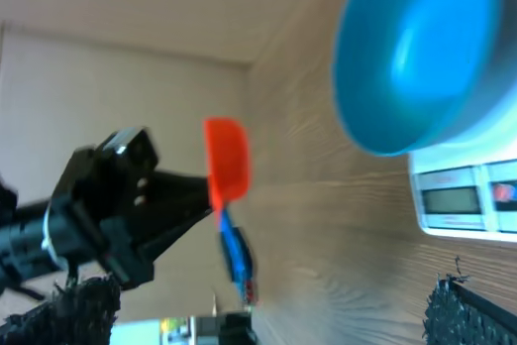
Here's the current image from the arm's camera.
If someone looks at a mirrored copy of this photo, which side, right or left, should they search for the white scale at (502, 179)? left
If the image were flipped top to bottom before planning, on which side, right or left, would the blue bowl at (414, 44) appear? right
Of two statements, 'the blue bowl at (414, 44) is left of the centre' and 'the blue bowl at (414, 44) is right of the centre', which is false, the second or the first? the first
For someone facing the lens head-on, which arm, left or right, would have to reach across their body to touch the white scale at (502, 179)? right
